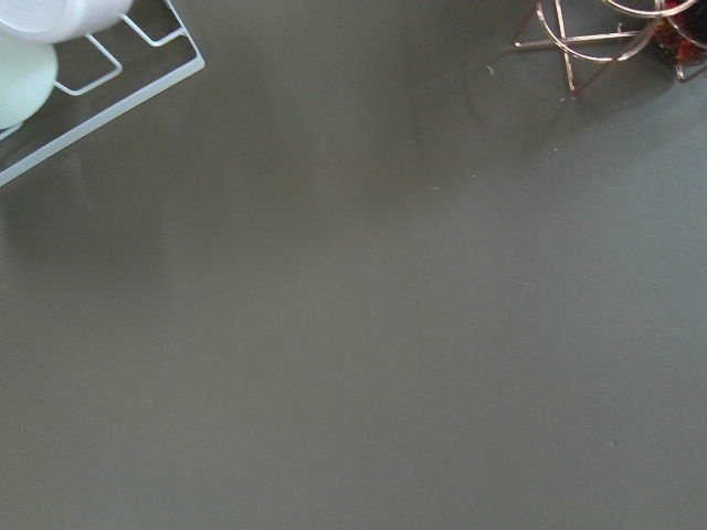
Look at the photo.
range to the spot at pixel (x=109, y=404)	15in
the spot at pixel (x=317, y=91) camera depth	16in
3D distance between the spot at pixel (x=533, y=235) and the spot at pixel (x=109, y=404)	14in
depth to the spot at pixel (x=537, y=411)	15in
